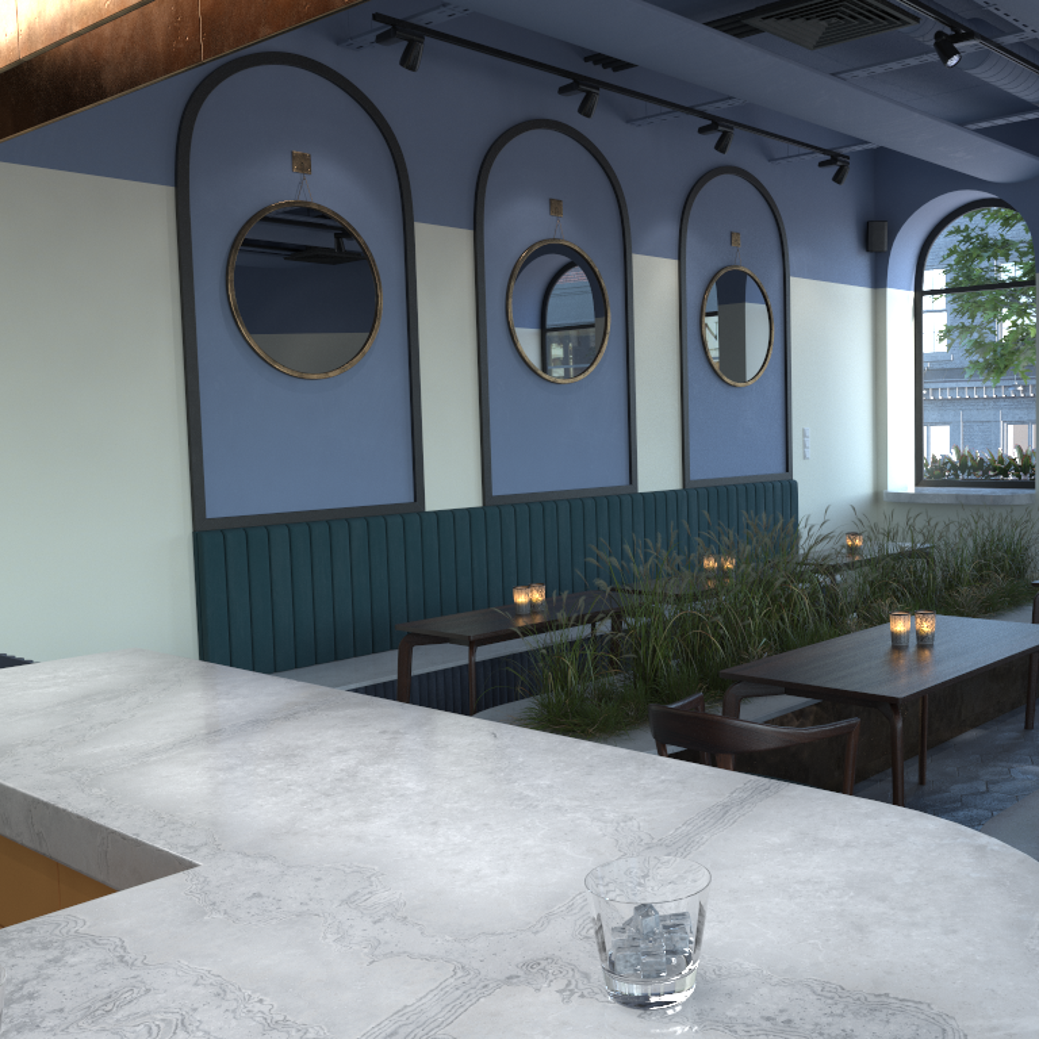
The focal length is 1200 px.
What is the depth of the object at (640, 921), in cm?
104.5
